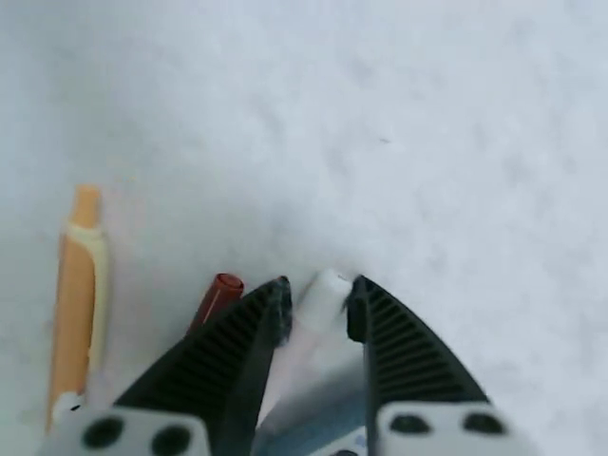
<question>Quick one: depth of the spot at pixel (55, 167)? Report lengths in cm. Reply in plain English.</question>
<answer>The spot at pixel (55, 167) appears at a camera distance of 15.2 cm.</answer>
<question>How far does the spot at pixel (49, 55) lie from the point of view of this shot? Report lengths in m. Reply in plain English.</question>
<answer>Measured from the camera, the spot at pixel (49, 55) is 0.143 m away.</answer>
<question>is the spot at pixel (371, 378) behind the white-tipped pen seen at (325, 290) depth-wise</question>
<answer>no</answer>
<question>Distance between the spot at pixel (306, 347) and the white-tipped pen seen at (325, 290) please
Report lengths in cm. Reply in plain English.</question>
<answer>Between the spot at pixel (306, 347) and the white-tipped pen seen at (325, 290), the distance is 2.1 cm.</answer>
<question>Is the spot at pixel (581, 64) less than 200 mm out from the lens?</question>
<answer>yes</answer>
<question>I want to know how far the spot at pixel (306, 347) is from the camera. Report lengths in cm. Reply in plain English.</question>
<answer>From the lens, the spot at pixel (306, 347) is about 14.4 cm away.</answer>
